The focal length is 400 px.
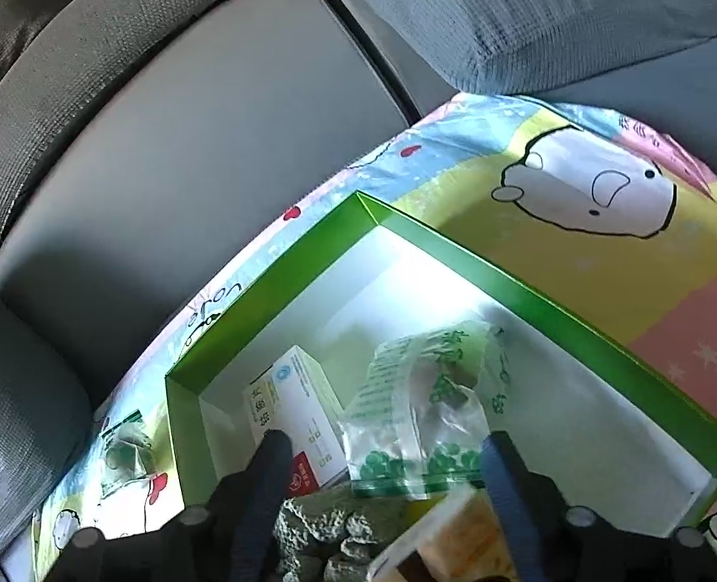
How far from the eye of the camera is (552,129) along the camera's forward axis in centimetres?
33.1

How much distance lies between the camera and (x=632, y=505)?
0.409ft

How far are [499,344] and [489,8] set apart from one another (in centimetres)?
35.0

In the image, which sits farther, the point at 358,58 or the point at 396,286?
the point at 358,58

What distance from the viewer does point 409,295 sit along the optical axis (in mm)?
286

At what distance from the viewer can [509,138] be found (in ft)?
1.224

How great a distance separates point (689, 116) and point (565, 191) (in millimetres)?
196

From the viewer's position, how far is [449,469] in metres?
0.139

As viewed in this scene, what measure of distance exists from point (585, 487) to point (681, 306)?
4.91 inches

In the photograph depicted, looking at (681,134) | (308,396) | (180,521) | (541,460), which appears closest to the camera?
(180,521)

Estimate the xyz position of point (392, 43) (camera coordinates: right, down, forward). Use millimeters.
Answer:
(42, -377, 511)

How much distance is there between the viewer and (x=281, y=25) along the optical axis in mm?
475

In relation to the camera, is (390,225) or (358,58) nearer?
(390,225)

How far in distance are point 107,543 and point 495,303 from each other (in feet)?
0.645

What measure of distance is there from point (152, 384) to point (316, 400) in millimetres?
342

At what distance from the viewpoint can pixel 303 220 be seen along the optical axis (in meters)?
0.467

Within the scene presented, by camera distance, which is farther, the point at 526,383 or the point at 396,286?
the point at 396,286

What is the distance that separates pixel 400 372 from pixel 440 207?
0.208 meters

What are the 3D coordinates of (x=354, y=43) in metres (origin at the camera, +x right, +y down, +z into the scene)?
(-0.013, -0.369, 0.503)

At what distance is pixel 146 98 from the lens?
0.476 meters

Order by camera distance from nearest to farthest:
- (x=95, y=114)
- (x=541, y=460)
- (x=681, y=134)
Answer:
(x=541, y=460), (x=681, y=134), (x=95, y=114)

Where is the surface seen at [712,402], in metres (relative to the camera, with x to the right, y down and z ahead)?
(0.178, 0.050, 0.134)

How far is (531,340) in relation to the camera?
18.7 centimetres
